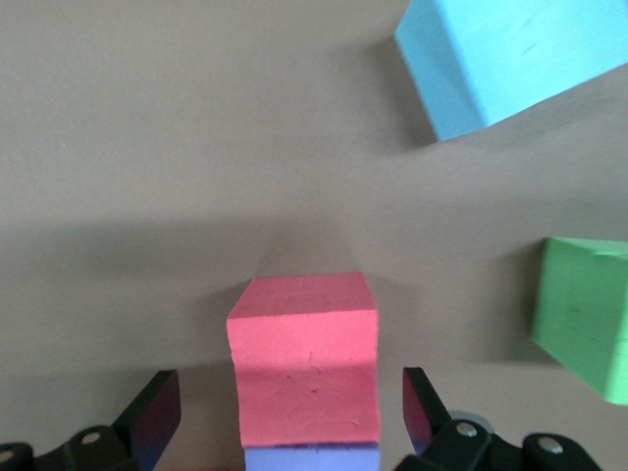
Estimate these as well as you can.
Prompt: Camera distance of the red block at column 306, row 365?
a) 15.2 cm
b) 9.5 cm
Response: a

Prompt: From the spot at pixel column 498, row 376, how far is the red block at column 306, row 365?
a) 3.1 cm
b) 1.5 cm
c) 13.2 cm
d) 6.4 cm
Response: c

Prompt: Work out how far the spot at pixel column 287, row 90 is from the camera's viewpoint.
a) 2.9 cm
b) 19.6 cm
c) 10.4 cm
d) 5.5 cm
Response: b

